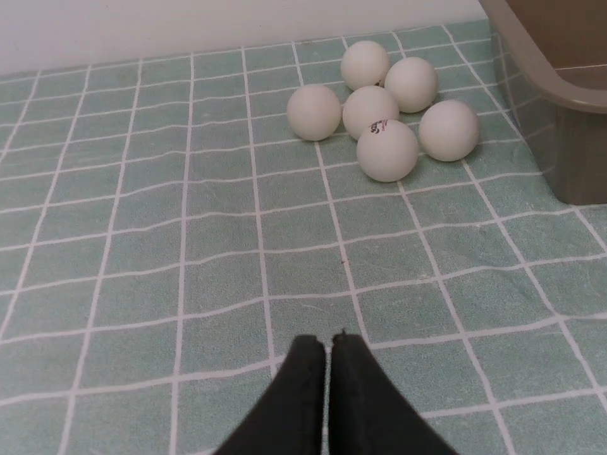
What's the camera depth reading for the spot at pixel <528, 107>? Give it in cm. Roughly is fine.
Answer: 37
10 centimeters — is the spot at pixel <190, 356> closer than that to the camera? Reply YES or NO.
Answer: NO
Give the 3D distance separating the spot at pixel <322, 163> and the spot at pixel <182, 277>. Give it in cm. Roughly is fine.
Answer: 13
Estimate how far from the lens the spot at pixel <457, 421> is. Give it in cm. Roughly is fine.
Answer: 25
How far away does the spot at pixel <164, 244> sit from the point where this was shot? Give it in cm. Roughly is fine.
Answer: 34
